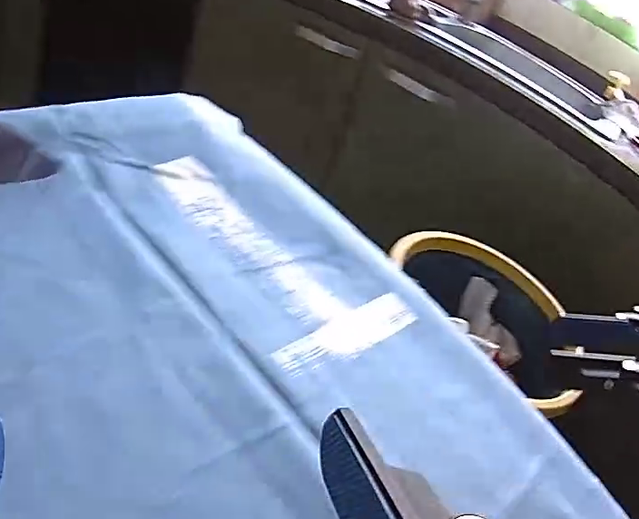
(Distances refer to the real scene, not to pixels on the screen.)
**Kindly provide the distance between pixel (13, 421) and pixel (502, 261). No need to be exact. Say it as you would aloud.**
fifty-three centimetres

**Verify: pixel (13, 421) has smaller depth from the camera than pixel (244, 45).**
yes

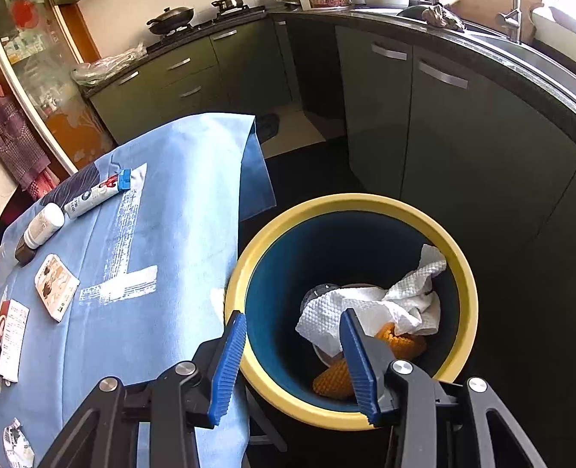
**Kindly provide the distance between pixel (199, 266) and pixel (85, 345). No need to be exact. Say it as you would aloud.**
fifteen centimetres

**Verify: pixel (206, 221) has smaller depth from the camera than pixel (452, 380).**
no

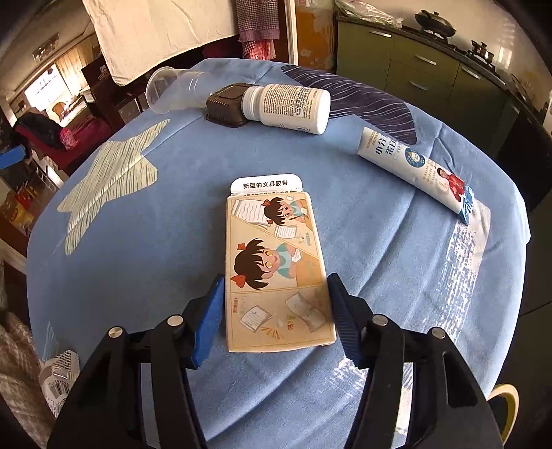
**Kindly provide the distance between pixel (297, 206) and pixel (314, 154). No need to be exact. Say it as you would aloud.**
seven centimetres

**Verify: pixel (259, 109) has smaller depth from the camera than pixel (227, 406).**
no

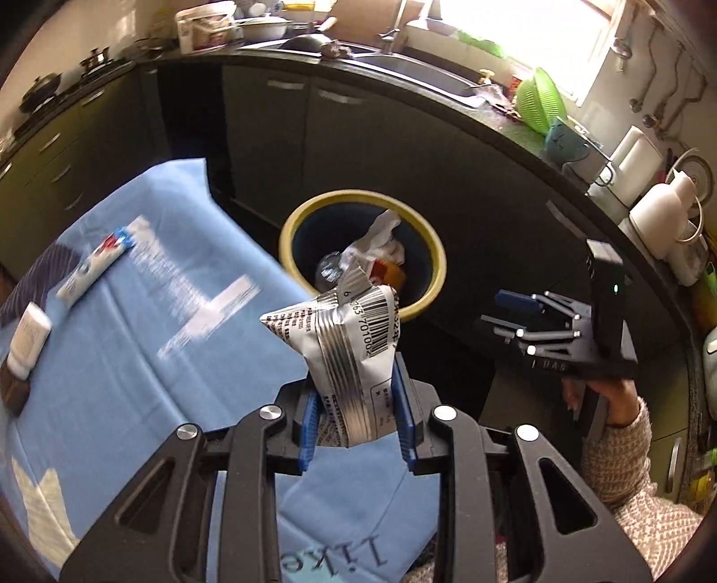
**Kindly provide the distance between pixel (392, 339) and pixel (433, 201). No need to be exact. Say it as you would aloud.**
sixty-two centimetres

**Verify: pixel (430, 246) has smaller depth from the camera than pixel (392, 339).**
no

